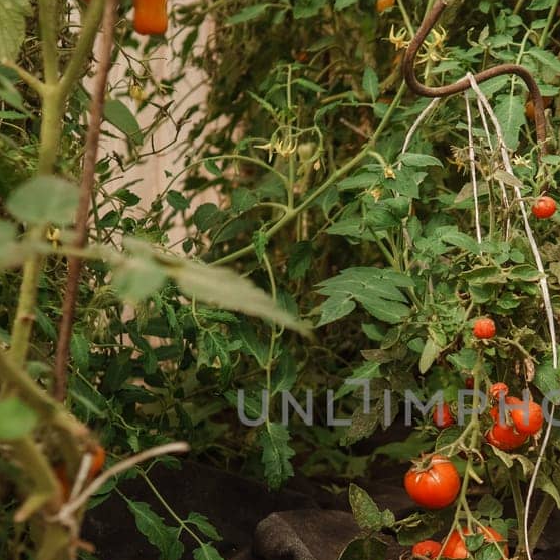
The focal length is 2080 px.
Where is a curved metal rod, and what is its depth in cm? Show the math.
Pixel: (478, 76)
Edge pixels: (410, 43), (547, 116)
Span in the image = sqrt((547 - 410)^2 + (116 - 43)^2) = 155 px
Physical span ≈ 13.6 cm
Depth = focal length * physical span / span in the image = 2080 * 13.6 / 155 = 182.5 cm
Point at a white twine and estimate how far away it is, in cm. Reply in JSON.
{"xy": [552, 333], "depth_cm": 168.0}
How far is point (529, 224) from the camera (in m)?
1.788
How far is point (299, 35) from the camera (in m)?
2.197
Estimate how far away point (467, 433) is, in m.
1.790
